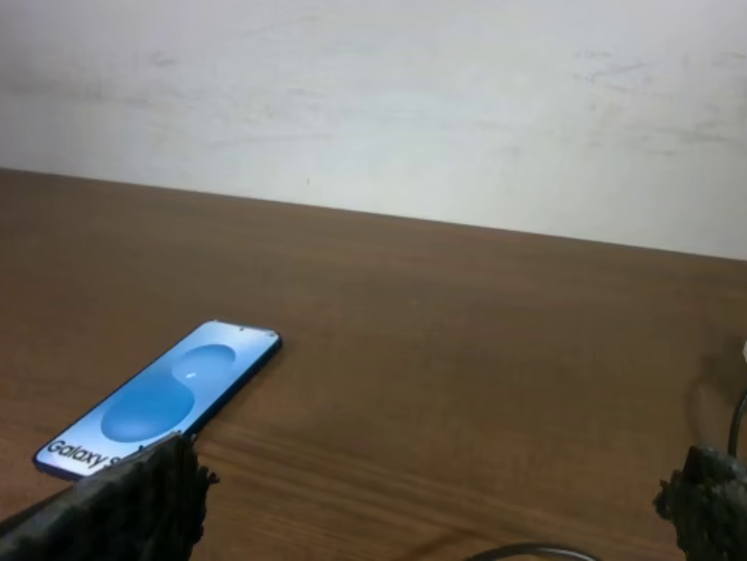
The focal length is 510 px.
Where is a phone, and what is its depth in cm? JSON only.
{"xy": [164, 404], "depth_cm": 33.6}
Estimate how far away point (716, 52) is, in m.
0.49
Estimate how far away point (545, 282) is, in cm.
51.5
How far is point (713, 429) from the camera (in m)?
0.34
